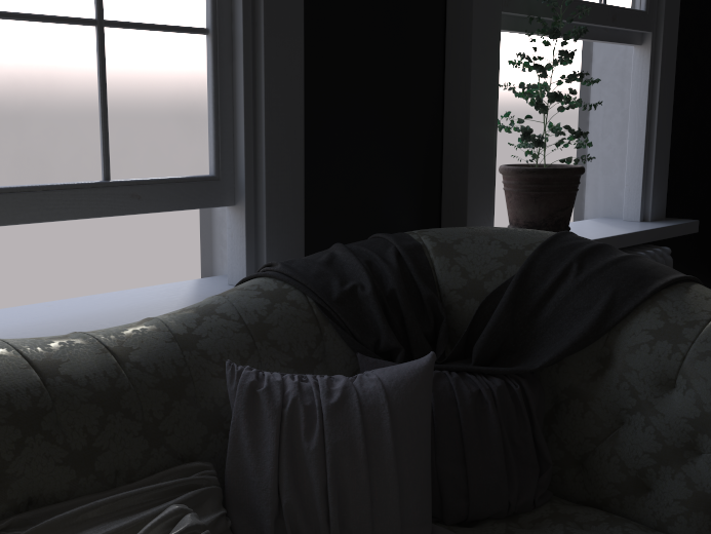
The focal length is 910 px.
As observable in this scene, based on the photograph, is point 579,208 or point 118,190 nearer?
point 118,190

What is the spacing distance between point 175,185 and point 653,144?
10.1 ft

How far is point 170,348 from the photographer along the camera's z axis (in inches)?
86.7

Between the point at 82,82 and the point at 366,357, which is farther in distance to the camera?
the point at 82,82

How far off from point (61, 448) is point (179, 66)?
1362 millimetres

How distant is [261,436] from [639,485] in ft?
3.42

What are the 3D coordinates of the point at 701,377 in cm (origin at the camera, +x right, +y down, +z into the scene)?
(86, 28, 232)

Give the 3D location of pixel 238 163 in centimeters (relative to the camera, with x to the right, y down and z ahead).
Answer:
(-38, -34, 295)

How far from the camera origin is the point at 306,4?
10.5 ft

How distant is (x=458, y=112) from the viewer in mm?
3776

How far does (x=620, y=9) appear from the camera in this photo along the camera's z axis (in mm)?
4577

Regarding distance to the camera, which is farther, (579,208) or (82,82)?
(579,208)

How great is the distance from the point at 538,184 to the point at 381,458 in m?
2.17

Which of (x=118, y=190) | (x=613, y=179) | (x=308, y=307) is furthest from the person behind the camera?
(x=613, y=179)

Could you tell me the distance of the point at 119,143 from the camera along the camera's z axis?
8.78 feet

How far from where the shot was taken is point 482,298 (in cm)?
259

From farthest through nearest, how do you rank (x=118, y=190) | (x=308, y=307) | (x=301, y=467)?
(x=118, y=190) → (x=308, y=307) → (x=301, y=467)

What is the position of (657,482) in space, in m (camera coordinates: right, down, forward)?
(0.78, 0.56, 2.39)

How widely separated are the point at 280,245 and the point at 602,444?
121 cm

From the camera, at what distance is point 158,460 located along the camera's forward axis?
6.75 ft

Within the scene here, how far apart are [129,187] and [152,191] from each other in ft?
0.27

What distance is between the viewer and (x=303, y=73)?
3.04 metres

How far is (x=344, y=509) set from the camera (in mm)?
2048
